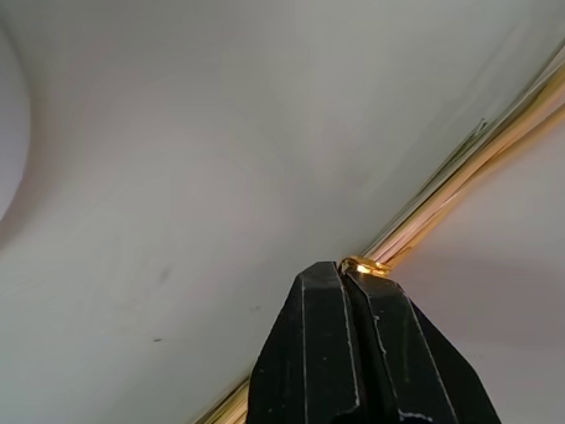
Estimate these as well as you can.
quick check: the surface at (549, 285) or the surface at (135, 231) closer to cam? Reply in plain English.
The nearer to the camera, of the surface at (549, 285) and the surface at (135, 231), is the surface at (549, 285).
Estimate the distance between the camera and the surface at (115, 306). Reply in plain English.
From the look of it, the surface at (115, 306) is 12.9 centimetres from the camera.
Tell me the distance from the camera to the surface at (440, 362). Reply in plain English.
From where the picture was taken, the surface at (440, 362) is about 6.5 centimetres away.
